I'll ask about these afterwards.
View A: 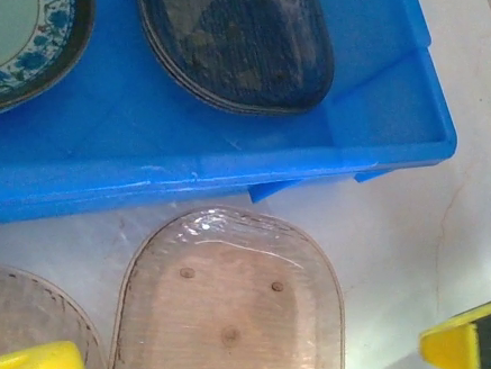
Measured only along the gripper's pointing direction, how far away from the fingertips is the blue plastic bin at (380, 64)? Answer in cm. Around 24.4 centimetres forward.
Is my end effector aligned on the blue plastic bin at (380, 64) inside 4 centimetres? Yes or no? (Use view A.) no
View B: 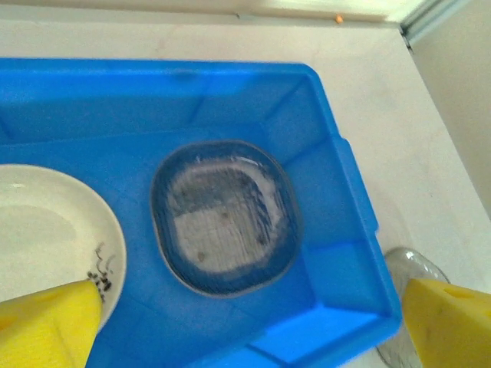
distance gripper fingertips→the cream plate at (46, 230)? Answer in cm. Roughly 21.0 centimetres.
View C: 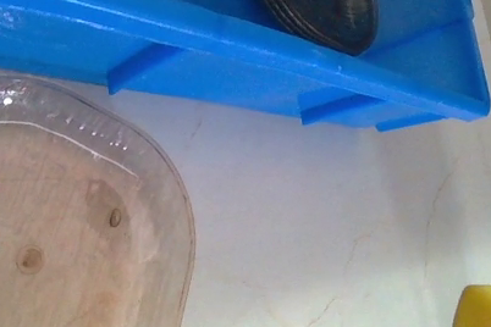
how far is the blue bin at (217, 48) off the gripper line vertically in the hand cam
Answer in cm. It's 2.4 centimetres up.
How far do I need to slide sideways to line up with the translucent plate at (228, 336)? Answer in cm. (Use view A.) Approximately 3.9 centimetres left.
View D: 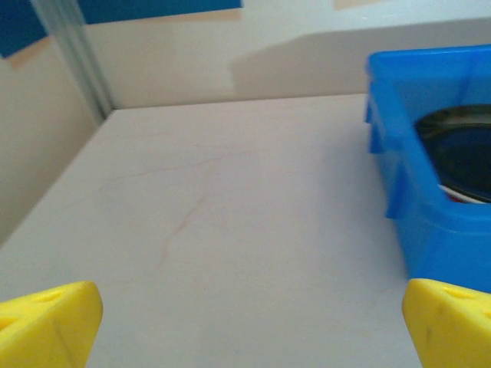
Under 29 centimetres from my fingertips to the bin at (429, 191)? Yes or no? yes
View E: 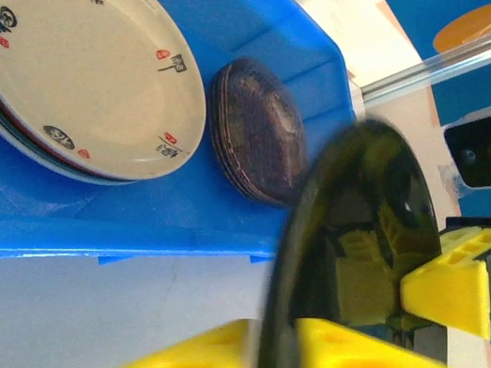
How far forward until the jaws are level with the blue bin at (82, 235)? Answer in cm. Still 4.4 centimetres.
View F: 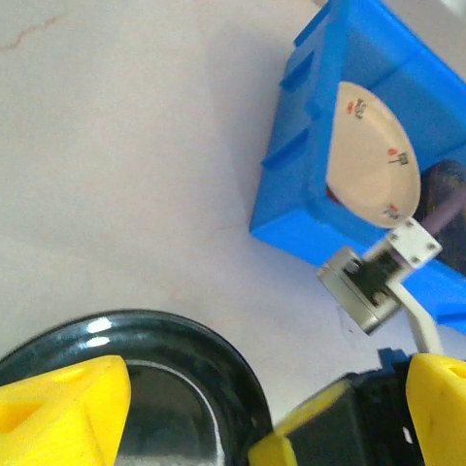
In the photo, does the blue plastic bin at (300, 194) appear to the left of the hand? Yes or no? no
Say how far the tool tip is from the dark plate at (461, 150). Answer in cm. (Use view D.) The gap is 28.4 centimetres.
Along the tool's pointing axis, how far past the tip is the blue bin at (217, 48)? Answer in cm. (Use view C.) Around 10.4 centimetres to go.
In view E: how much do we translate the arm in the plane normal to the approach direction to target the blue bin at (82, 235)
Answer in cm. The move is 7.0 centimetres left and 0.3 centimetres up.
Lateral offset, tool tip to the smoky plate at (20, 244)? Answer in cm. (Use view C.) Should be 8.2 centimetres left.
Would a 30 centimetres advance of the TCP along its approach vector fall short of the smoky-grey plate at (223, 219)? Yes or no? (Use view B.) no
